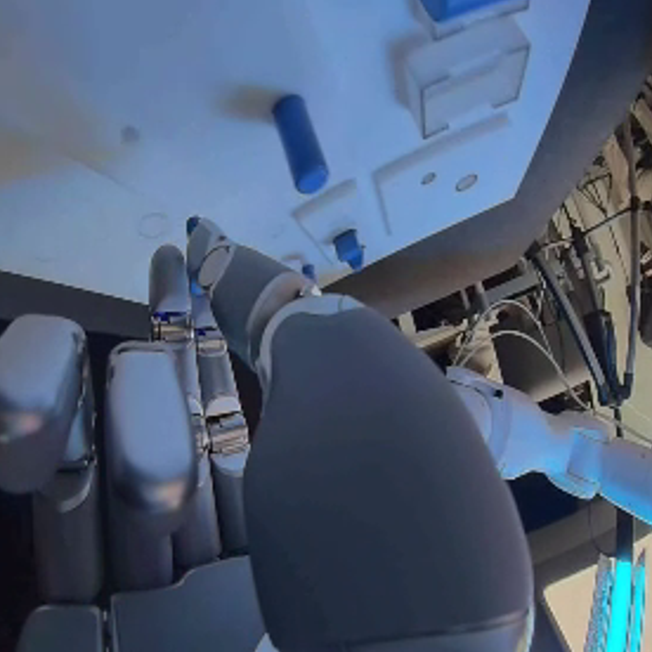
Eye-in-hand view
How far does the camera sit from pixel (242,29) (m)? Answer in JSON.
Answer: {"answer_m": 0.103}
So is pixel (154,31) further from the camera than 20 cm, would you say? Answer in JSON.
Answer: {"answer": false}
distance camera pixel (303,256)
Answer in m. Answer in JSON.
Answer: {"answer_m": 0.314}
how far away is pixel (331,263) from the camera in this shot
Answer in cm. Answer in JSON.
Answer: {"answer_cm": 35.1}
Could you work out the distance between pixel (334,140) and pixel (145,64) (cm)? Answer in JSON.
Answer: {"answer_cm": 12.1}
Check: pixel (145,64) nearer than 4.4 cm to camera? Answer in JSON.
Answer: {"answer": false}
